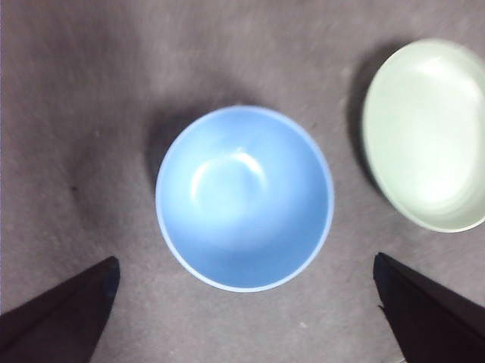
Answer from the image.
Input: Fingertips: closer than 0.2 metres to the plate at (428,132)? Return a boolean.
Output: False
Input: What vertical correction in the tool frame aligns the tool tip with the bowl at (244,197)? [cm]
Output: Down by 5 centimetres
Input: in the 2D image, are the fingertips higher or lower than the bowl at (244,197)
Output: Lower
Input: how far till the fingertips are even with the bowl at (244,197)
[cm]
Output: 18 centimetres
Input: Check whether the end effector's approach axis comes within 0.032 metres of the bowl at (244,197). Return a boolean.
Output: False
